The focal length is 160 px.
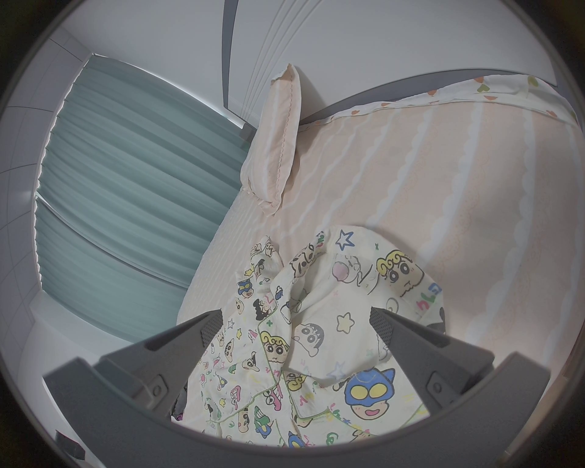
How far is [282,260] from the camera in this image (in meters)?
0.301

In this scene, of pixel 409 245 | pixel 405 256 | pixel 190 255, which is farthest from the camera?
pixel 190 255

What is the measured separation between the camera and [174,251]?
4.603 feet

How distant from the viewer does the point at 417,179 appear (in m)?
0.158

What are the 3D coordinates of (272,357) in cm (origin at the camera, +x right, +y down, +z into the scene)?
(-2.7, 16.3, 17.8)

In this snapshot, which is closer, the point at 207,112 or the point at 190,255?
the point at 207,112

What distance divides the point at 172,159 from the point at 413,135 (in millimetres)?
1679

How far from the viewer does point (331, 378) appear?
0.124 metres

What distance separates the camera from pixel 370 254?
0.513 feet

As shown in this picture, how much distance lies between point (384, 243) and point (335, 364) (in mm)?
134

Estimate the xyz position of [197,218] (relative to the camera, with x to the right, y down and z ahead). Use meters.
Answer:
(-0.933, -0.158, 1.410)

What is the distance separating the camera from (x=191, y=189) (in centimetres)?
130.4

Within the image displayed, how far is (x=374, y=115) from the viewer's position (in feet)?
0.879

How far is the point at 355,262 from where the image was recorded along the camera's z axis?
0.566 feet

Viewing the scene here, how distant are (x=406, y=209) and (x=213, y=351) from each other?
533mm

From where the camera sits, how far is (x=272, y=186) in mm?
438

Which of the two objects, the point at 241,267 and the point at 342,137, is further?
the point at 241,267

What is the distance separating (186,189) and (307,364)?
162.2cm

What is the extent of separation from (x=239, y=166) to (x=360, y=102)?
4.496 ft

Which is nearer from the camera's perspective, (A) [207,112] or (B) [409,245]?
(B) [409,245]

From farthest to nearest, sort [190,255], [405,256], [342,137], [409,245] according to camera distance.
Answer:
[190,255] → [342,137] → [409,245] → [405,256]

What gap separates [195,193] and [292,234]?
55.91 inches

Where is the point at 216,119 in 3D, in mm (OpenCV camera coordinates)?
(-705, -1073, 1177)
